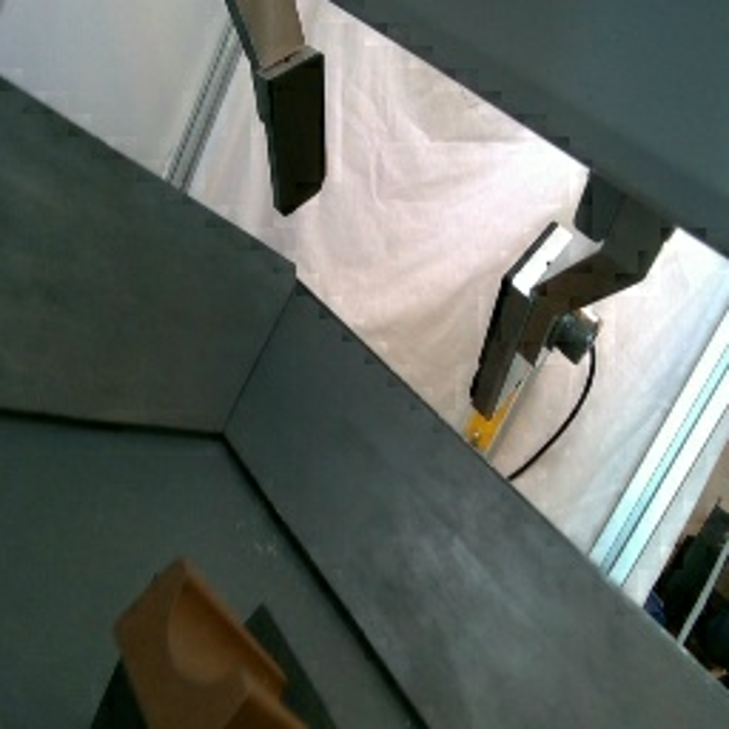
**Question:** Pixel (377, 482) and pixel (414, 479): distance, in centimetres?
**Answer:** 4 cm

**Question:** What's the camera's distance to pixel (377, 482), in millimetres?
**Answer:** 478 mm

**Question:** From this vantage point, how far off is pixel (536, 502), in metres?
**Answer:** 0.55 m

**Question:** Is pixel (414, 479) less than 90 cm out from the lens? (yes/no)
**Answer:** yes

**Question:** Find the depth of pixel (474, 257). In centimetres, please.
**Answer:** 61 cm

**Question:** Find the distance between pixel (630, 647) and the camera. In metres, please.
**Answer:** 0.39 m

